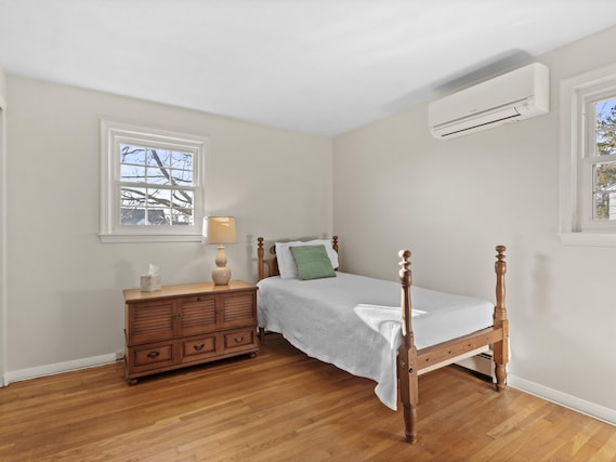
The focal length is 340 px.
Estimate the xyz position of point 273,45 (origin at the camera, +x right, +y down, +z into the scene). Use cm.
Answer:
(-24, -128, 239)

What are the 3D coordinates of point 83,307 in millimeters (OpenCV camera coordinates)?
(-1967, 676, 3109)

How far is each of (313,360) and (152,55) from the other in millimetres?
2823

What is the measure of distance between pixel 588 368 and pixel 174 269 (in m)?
3.48

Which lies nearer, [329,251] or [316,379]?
[316,379]

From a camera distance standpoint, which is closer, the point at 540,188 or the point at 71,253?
the point at 540,188

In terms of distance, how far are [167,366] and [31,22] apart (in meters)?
2.54

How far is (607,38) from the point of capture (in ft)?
6.96

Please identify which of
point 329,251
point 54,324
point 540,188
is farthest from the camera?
point 329,251

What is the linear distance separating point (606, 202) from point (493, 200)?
2.37 ft

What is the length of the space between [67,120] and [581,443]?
4.38 meters

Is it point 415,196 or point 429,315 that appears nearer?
point 429,315

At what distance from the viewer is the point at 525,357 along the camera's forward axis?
254 cm

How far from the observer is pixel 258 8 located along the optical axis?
1977 millimetres

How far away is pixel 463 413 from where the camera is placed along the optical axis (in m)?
2.23

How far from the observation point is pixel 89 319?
3133mm

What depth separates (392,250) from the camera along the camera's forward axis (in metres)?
3.73

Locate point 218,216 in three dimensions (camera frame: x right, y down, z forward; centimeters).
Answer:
(-92, -15, 360)

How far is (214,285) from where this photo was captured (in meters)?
3.38

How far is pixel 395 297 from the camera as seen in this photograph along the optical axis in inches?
111

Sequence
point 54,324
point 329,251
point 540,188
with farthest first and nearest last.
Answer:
point 329,251, point 54,324, point 540,188

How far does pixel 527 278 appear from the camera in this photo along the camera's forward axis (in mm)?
2517

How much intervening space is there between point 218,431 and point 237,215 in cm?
229
